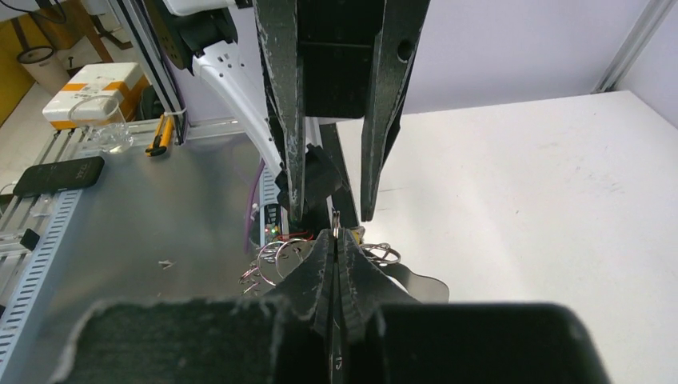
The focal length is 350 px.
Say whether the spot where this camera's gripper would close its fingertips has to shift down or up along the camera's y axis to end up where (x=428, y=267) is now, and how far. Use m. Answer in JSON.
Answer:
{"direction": "down", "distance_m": 0.093}

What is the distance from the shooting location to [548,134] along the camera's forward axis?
0.711m

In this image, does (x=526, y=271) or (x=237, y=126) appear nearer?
(x=526, y=271)

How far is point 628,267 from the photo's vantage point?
517 millimetres

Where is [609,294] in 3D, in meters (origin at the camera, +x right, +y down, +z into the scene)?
(0.389, 0.143, 0.491)

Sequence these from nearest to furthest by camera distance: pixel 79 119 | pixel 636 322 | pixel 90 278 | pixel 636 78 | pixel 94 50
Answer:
pixel 636 322 → pixel 90 278 → pixel 636 78 → pixel 79 119 → pixel 94 50

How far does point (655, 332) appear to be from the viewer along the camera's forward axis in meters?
0.457

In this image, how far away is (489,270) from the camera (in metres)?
0.522

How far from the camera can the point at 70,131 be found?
765 millimetres

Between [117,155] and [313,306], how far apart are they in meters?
0.790

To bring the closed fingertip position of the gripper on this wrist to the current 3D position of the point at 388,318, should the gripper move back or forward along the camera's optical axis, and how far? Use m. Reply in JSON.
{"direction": "back", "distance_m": 0.117}

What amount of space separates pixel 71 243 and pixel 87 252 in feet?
0.130

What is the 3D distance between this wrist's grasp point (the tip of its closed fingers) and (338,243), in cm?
2.4

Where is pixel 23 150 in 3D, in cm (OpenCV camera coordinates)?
(-171.8, -24.4, 185.8)

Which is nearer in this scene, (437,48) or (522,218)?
(522,218)

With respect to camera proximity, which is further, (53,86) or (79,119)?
(53,86)

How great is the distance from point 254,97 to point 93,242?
380 mm

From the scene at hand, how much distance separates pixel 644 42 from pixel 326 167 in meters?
0.795

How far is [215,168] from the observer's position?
26.62 inches

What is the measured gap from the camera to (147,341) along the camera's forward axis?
0.031 meters

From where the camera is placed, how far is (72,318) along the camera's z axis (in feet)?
1.615

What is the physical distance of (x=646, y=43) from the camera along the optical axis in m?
0.755

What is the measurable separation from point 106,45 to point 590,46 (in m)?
2.788

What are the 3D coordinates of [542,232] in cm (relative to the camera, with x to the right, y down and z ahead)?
(33.3, 6.1, 56.2)

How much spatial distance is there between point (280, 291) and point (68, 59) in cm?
314.5

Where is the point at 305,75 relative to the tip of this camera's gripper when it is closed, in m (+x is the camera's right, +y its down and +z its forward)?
(-0.018, -0.086, 0.049)

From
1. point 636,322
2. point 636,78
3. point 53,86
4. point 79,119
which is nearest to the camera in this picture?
point 636,322
